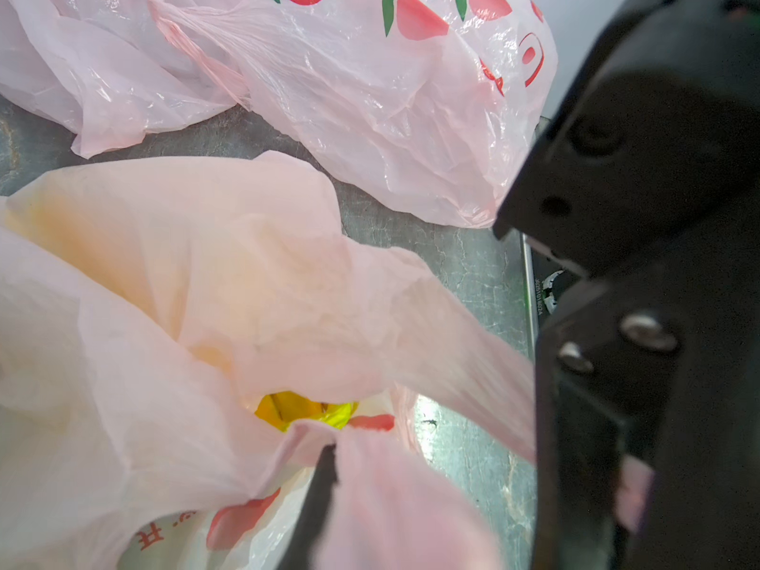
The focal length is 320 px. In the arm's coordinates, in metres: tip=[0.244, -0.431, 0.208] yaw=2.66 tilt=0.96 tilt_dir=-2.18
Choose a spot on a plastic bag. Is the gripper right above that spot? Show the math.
Plastic bag: pixel (407, 88)
Spot straight below the gripper: (298, 460)
Gap right in the image ≈ 0.074 m
Gap up in the image ≈ 0.281 m
Image right, in the arm's axes = (cos(yaw), sin(yaw)) = (cos(2.66), sin(2.66)) = (-0.886, 0.463)
Image up, in the arm's axes = (-sin(yaw), cos(yaw)) = (-0.463, -0.886)
Move = gap right × image right + gap up × image up = 0.074 × (-0.886, 0.463) + 0.281 × (-0.463, -0.886) = (-0.196, -0.215) m
Target = tip + move = (0.244, -0.431) + (-0.196, -0.215) = (0.048, -0.646) m
Length of the move = √((-0.196)² + (-0.215)²) = 0.291 m
Lined up (within 0.02 m)? 0.291 ≥ 0.02, so no
